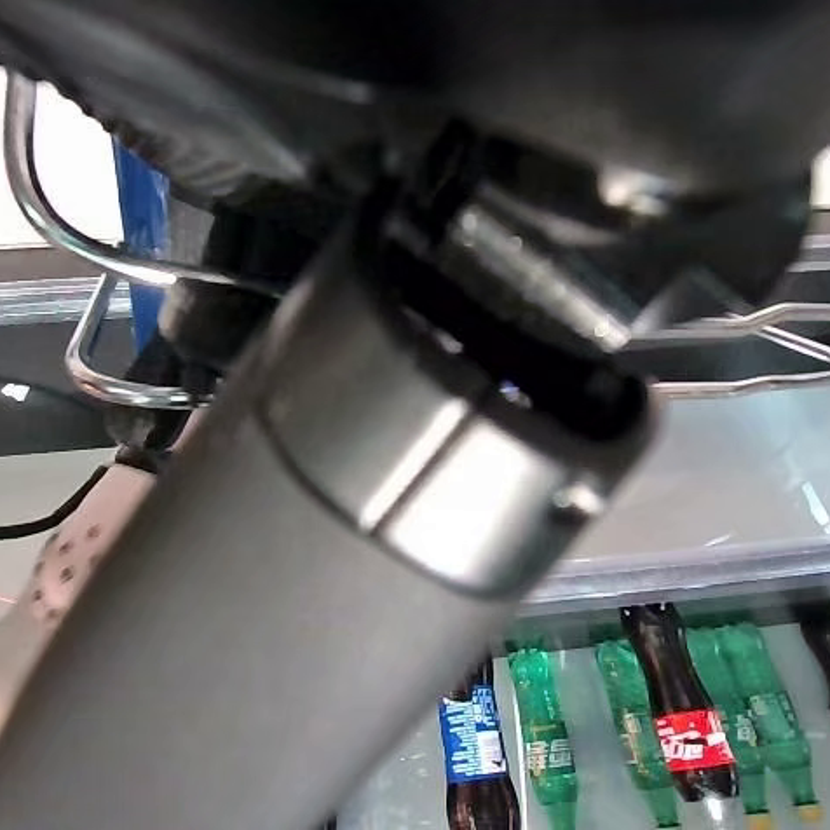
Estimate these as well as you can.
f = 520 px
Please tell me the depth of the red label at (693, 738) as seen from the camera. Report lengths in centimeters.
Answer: 47.5
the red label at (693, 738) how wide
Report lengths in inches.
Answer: 2.2
